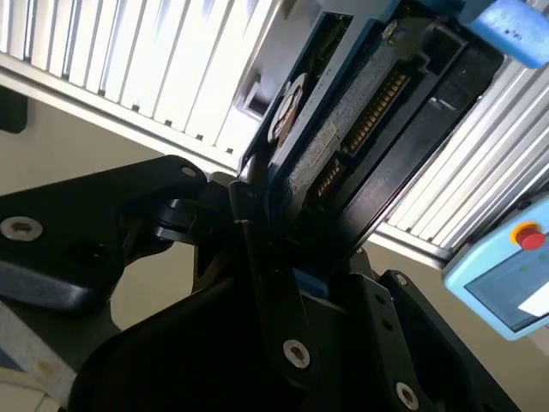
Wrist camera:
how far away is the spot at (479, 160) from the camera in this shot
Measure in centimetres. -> The spot at (479, 160) sits about 43 centimetres away.
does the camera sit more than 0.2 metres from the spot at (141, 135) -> yep
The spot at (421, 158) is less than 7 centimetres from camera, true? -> nope
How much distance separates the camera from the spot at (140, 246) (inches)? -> Looks like 4 inches.
